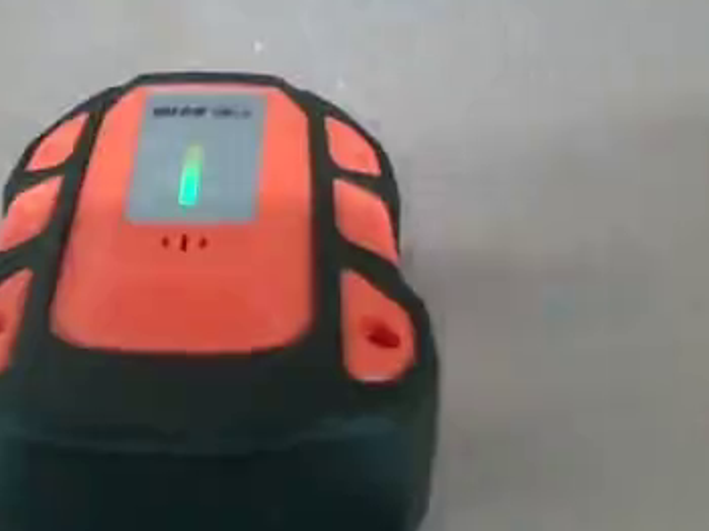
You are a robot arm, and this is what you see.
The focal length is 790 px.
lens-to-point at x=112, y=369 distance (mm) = 79
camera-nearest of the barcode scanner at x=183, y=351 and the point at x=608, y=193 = barcode scanner at x=183, y=351
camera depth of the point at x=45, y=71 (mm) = 209
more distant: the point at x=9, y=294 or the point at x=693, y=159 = point at x=693, y=159
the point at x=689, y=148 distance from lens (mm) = 235
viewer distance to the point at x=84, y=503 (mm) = 74
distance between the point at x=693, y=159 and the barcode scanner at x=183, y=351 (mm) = 196
